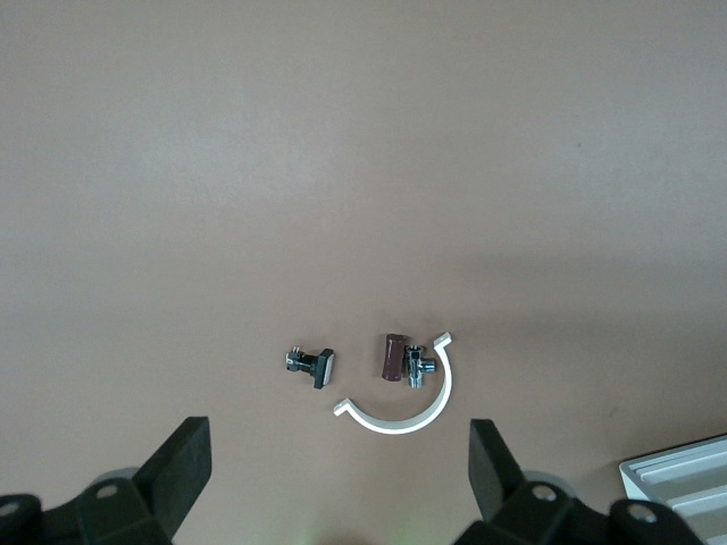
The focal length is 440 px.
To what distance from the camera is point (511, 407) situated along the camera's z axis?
640 mm

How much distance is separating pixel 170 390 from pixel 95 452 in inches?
6.53

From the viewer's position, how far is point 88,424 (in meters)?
0.671

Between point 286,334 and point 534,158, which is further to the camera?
point 286,334

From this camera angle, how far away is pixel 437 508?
0.671 meters

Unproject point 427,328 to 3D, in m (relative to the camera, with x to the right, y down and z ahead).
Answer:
(0.086, 0.073, 0.625)

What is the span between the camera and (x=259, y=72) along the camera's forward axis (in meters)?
0.575

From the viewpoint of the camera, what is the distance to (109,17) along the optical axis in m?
0.571

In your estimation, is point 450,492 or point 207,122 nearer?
point 207,122

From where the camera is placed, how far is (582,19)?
55.0cm

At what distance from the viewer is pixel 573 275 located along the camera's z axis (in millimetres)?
605

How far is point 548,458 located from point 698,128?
0.496m

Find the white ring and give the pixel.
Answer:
(398, 427)

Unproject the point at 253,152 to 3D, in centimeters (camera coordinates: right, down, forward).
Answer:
(-15.3, -16.8, 59.3)

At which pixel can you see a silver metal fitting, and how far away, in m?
(423, 367), 0.617 m

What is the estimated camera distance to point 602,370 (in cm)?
62.6

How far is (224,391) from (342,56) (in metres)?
0.498

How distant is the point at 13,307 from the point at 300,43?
56.2 cm

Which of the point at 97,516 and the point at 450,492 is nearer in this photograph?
the point at 97,516
